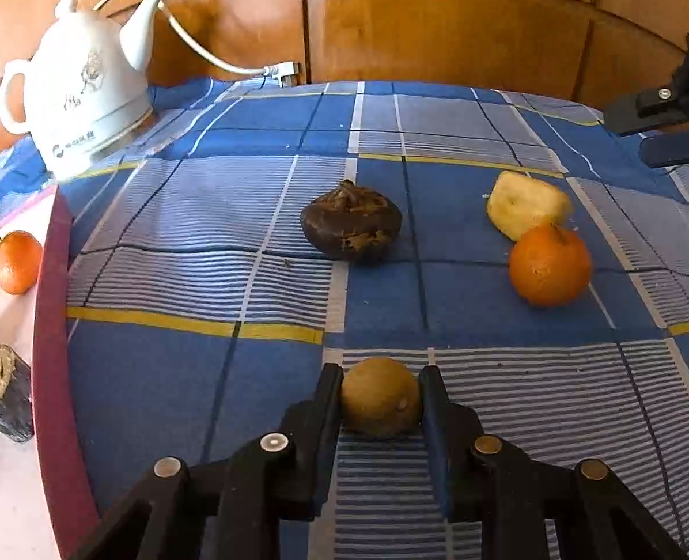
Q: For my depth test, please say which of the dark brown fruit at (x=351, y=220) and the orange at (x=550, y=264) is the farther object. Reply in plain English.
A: Between the dark brown fruit at (x=351, y=220) and the orange at (x=550, y=264), the more distant from the lens is the dark brown fruit.
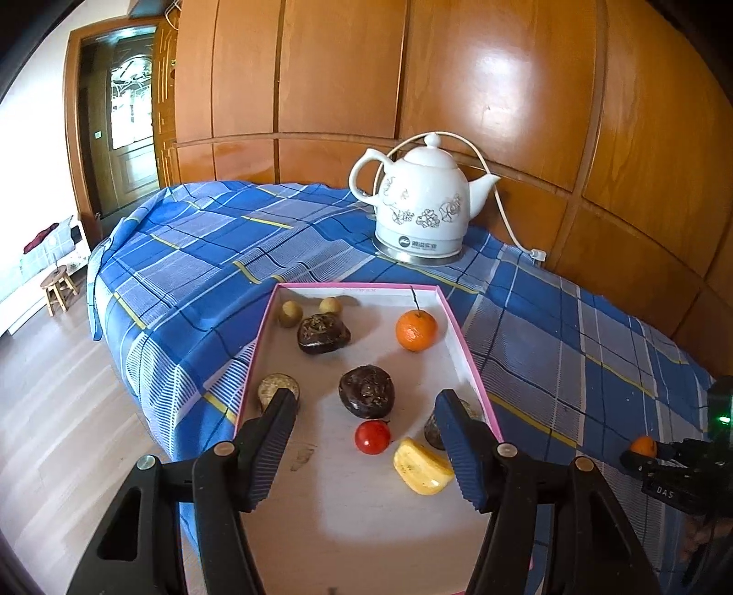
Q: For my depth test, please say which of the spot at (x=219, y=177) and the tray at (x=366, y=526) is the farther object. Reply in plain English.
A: Between the spot at (x=219, y=177) and the tray at (x=366, y=526), the more distant from the lens is the spot at (x=219, y=177).
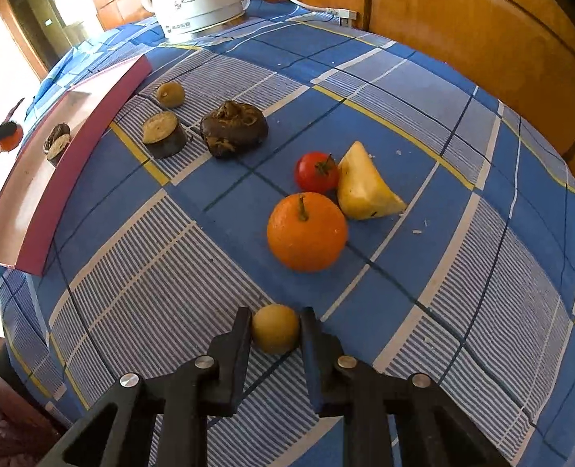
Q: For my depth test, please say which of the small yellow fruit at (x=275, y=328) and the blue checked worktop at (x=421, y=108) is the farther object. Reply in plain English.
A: Between the small yellow fruit at (x=275, y=328) and the blue checked worktop at (x=421, y=108), the more distant from the lens is the blue checked worktop.
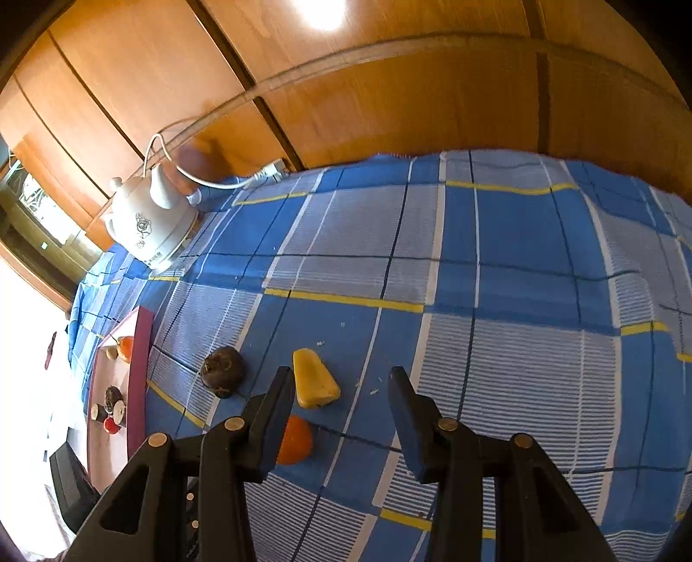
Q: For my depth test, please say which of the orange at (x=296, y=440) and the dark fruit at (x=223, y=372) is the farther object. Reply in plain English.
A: Between the orange at (x=296, y=440) and the dark fruit at (x=223, y=372), the more distant from the lens is the dark fruit.
